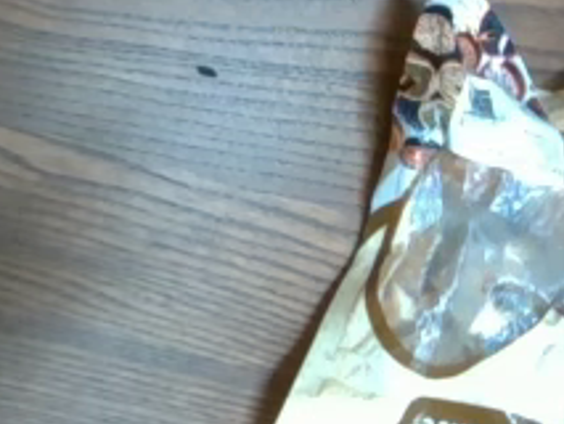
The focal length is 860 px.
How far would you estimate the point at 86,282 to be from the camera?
0.345 metres

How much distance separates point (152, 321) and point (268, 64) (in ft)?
0.383

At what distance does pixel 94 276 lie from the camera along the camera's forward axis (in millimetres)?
346

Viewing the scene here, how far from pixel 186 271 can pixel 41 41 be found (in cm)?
11.0

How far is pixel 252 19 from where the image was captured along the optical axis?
352 mm

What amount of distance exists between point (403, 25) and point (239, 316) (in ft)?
0.465

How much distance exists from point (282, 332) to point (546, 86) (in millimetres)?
160

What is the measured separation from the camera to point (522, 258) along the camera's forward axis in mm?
364

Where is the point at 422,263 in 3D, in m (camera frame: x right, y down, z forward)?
(0.055, 0.020, 0.352)

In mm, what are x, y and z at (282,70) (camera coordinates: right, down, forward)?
(-1, -59, 358)

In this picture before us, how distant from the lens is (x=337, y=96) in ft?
1.200

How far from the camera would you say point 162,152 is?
13.69 inches

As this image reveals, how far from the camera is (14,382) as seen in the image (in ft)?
1.123

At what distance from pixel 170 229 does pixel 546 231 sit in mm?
152

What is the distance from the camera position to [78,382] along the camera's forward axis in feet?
1.146

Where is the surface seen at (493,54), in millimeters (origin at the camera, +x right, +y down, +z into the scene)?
(83, -63, 350)

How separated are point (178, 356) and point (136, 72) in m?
0.119

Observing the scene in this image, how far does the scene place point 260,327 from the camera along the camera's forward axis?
0.368 m
